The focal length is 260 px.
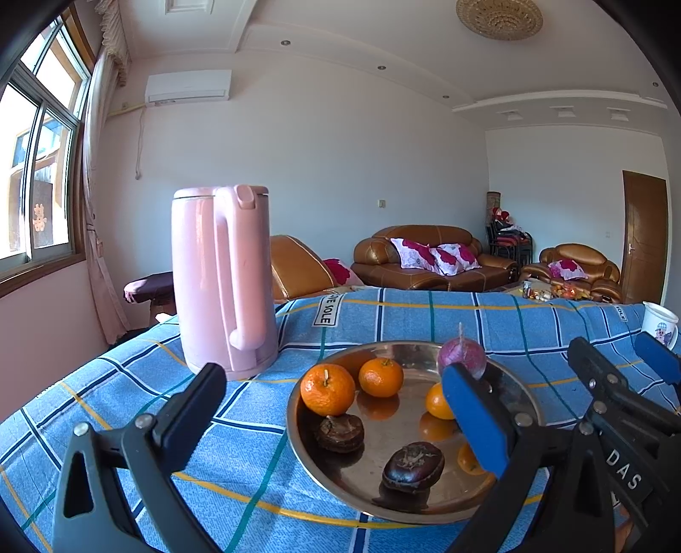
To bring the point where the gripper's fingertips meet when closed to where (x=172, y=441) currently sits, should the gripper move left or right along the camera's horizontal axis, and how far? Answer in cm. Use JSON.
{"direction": "left", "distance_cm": 4.8}

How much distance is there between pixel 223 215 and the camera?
219mm

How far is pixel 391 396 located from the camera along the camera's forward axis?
0.259m

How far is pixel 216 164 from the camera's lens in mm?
1948

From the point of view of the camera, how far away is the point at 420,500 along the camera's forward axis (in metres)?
0.134

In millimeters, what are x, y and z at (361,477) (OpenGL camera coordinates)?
(22, -143, -163)

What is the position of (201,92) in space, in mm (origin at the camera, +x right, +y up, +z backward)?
(-1144, 1730, -1565)

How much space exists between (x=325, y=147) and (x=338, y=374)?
2.663 m

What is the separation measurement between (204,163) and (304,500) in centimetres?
242.8

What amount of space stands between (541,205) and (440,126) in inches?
79.37

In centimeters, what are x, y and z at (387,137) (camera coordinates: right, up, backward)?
(65.1, 183.7, -267.8)

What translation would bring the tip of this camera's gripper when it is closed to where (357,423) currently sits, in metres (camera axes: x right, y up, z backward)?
(0.021, -0.076, -0.067)

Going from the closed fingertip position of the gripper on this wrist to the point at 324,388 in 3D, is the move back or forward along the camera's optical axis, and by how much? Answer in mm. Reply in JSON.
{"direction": "forward", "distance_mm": 69}

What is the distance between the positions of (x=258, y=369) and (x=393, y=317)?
201 millimetres

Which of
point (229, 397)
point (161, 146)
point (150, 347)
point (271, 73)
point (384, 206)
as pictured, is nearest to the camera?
point (229, 397)

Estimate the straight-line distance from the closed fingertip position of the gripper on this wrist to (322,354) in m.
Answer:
0.217

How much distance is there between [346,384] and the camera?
0.667ft

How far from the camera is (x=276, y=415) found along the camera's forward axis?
22.4 cm

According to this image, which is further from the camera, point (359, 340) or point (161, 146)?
point (161, 146)

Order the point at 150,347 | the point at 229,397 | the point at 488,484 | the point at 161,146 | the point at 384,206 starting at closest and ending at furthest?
the point at 488,484 < the point at 229,397 < the point at 150,347 < the point at 161,146 < the point at 384,206

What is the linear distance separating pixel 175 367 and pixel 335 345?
22.1 centimetres

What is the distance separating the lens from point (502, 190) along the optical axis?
11.680ft

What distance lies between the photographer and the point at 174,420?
64 mm

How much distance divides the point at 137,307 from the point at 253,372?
219.6 centimetres

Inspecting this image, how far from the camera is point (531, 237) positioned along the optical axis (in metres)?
3.218

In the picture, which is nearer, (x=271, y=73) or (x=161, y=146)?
(x=161, y=146)

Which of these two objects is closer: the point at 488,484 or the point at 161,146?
the point at 488,484
